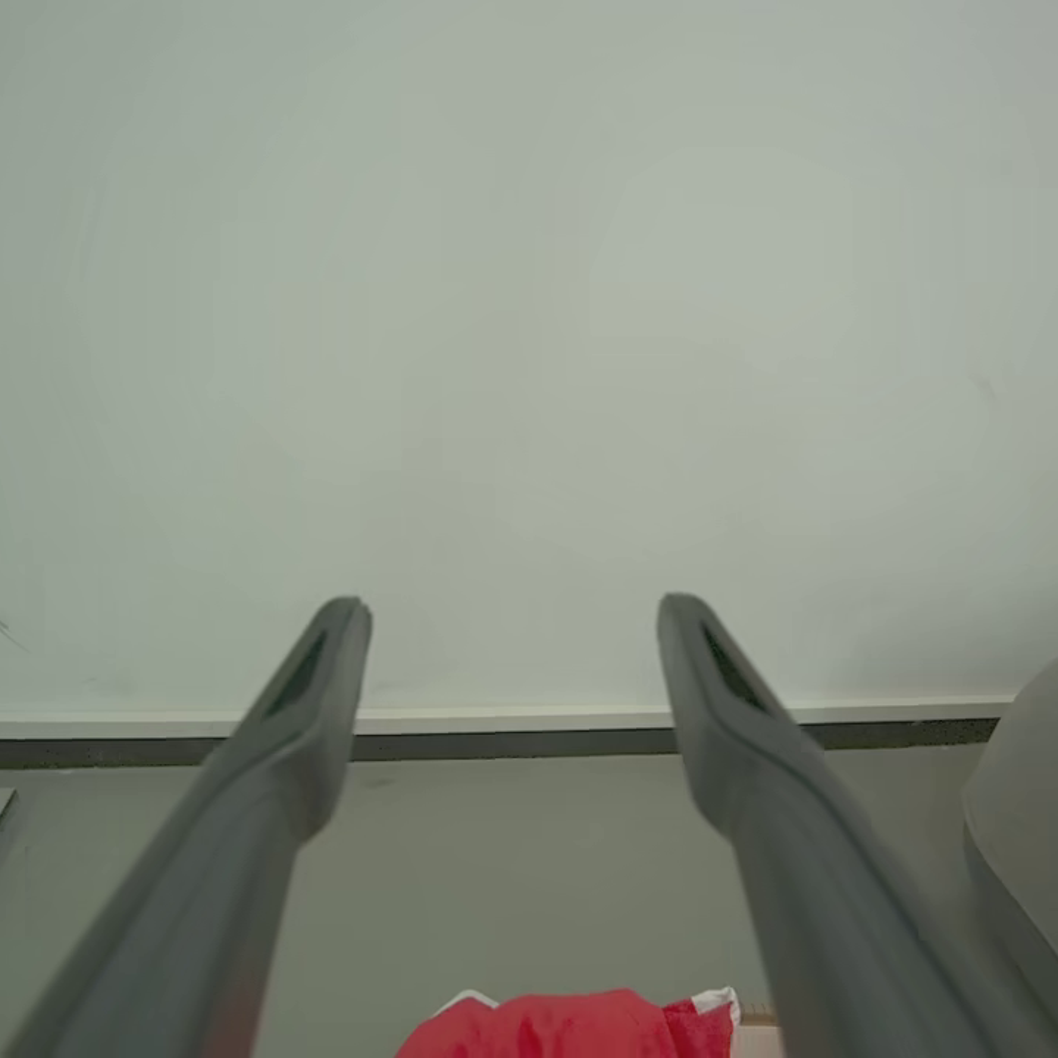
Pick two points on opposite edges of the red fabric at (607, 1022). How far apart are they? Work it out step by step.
Actual span ≈ 18.4 cm
Edge pixels: (420, 1022), (738, 1022)
Span in pixels = 738 - 420 = 318 px
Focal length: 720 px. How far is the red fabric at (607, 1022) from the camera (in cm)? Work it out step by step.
Depth = focal length * actual span / span in pixels = 720 * 18.4 / 318 = 41.7 cm
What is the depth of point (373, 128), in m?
0.507
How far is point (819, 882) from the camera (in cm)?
6.5
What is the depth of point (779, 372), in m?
0.620
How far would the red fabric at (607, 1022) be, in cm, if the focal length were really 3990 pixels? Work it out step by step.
Depth = focal length * actual span / span in pixels = 3990 * 18.4 / 318 = 230.9 cm
